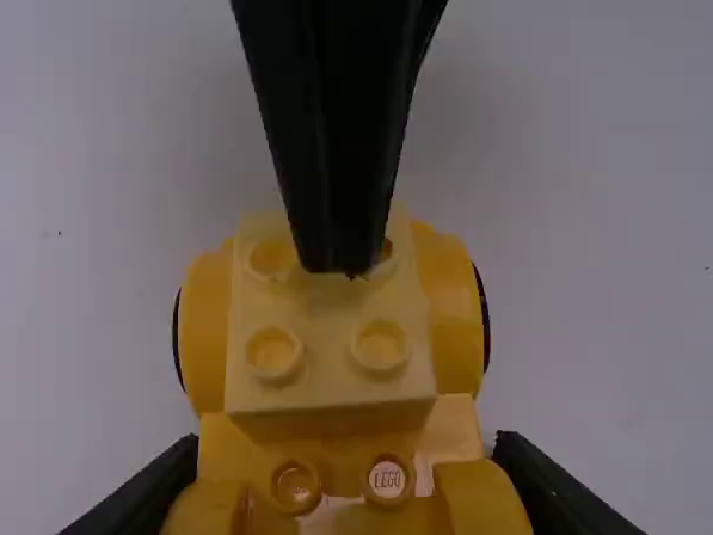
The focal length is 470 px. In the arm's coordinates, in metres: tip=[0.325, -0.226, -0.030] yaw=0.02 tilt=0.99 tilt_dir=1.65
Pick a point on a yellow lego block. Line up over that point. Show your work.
Yellow lego block: pixel (325, 345)
Spot straight below the gripper: (353, 460)
Error right in the image ≈ -0.001 m
Error up in the image ≈ 0.011 m
Image right, in the arm's axes = (cos(yaw), sin(yaw)) = (cos(0.02), sin(0.02)) = (1.000, 0.020)
Image up, in the arm's axes = (-sin(yaw), cos(yaw)) = (-0.020, 1.000)
Move = error right × image right + error up × image up = -0.001 × (1.000, 0.020) + 0.011 × (-0.020, 1.000) = (-0.001, 0.011) m
Target = tip + move = (0.325, -0.226) + (-0.001, 0.011) = (0.324, -0.215) m
Distance to move = √((-0.001)² + 0.011²) = 0.011 m
Already lined up (within 0.02 m)? 0.011 < 0.02, so yes
